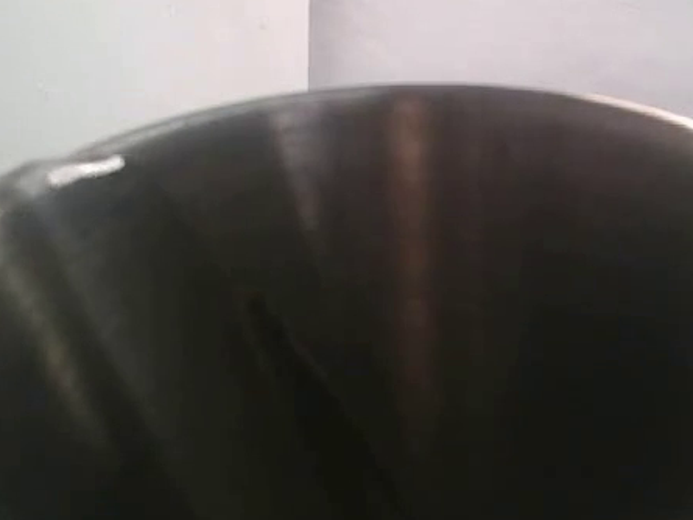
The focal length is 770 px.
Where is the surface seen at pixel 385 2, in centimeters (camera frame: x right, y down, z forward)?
(4.0, -26.5, 78.0)

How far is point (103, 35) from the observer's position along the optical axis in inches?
20.06

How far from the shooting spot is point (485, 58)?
695mm

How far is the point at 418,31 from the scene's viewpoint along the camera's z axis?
74.7cm

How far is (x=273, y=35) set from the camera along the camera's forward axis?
851 mm

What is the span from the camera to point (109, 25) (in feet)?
1.710

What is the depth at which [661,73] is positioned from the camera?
1.965 ft

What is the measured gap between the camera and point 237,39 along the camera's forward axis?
2.438ft

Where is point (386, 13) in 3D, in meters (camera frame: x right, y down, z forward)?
(0.041, -0.252, 0.775)

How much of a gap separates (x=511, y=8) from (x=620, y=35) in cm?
11.0

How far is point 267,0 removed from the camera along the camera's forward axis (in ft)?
2.816

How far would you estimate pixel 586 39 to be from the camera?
0.643 m

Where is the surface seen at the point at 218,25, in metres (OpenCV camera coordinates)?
(-0.118, -0.217, 0.709)
